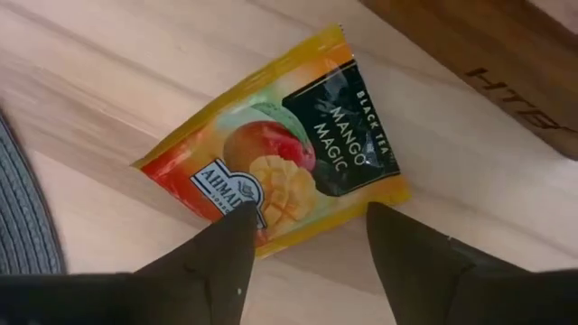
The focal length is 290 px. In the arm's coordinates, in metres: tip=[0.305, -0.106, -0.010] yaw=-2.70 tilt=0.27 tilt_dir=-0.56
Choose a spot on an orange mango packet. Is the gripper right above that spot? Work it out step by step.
Orange mango packet: at (282, 147)
Going straight down, the gripper lands at: (314, 213)
Gap right in the picture ≈ -0.010 m
Gap up in the picture ≈ 0.026 m
Picture right, in the arm's axes = (cos(yaw), sin(yaw)) = (cos(-2.70), sin(-2.70)) = (-0.904, -0.427)
Picture up, in the arm's axes = (-sin(yaw), cos(yaw)) = (0.427, -0.904)
Move = gap right · picture right + gap up · picture up = -0.010 · (-0.904, -0.427) + 0.026 · (0.427, -0.904) = (0.020, -0.019) m
New position = tip + move = (0.305, -0.106) + (0.020, -0.019) = (0.325, -0.125) m
Length of the move = √(0.020² + (-0.019)²) = 0.028 m
Lined up (within 0.02 m)? 0.028 ≥ 0.02, so no
